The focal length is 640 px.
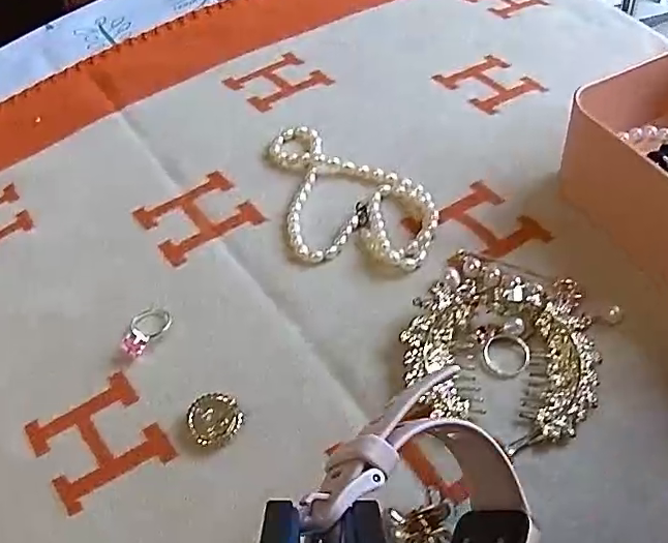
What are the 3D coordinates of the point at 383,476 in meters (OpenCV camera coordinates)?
(0.010, 0.042, 0.127)

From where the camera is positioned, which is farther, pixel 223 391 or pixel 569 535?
pixel 223 391

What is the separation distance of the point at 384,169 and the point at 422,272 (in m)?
0.063

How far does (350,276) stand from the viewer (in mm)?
252

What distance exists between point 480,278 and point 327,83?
6.09 inches

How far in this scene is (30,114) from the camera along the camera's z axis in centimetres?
35.0

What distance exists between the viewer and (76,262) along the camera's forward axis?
269 mm

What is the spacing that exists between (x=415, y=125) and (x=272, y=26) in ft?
0.450

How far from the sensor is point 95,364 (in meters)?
0.234

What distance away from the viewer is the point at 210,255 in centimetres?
26.4

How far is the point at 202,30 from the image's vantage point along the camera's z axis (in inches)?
15.36

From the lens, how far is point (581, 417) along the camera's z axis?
0.205 metres

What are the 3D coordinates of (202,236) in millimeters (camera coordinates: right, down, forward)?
(-57, -16, 272)

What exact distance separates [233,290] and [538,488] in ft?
0.453

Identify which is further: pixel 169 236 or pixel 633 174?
pixel 169 236

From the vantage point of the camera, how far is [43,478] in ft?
0.670

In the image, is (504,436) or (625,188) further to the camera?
(625,188)
